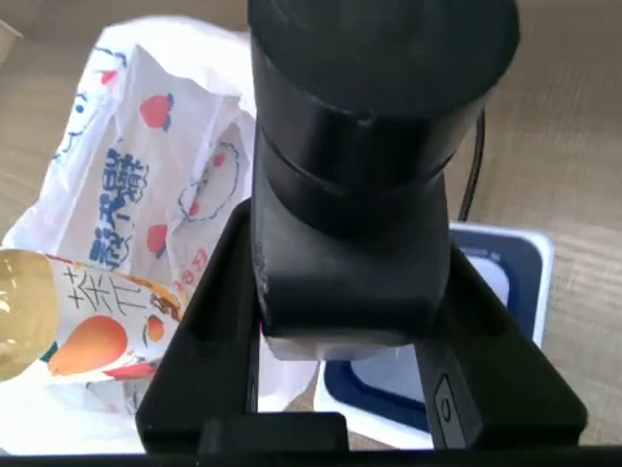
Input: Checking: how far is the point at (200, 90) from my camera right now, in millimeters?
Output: Somewhere near 338 millimeters.
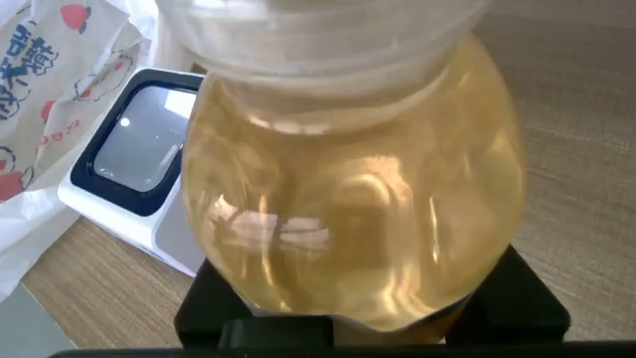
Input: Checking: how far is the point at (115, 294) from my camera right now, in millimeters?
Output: Somewhere near 215 millimeters.
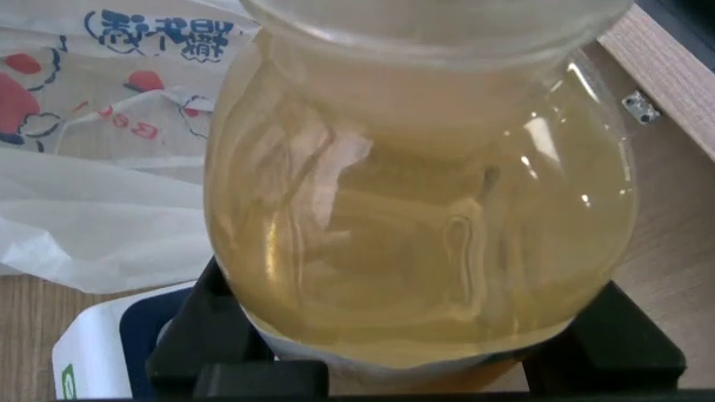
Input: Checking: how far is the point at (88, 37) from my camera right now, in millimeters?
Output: Somewhere near 269 millimeters.
